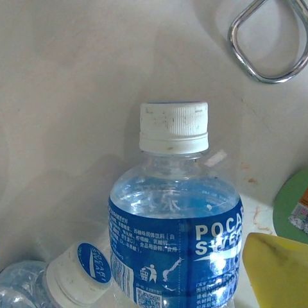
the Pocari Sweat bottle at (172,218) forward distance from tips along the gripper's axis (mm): 9
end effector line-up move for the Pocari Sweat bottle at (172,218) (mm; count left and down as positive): -21, -5
